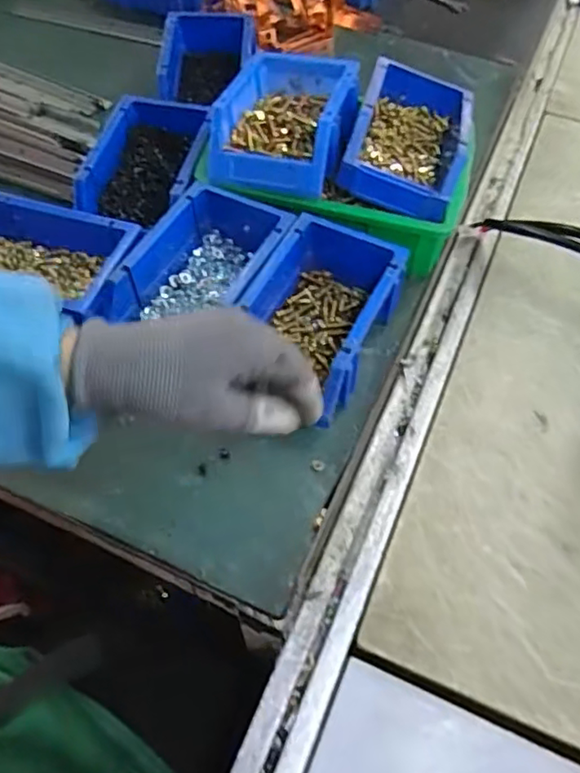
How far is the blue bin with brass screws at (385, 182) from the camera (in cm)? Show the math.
Endpoints: (433, 77), (386, 209)
Actual size: about 13.1 cm
Apparent size = sqrt((433 - 386)^2 + (209 - 77)^2) = 140 px
Focal length: about 590 px
Depth = focal length * actual size / apparent size = 590 * 13.1 / 140 = 55.2 cm
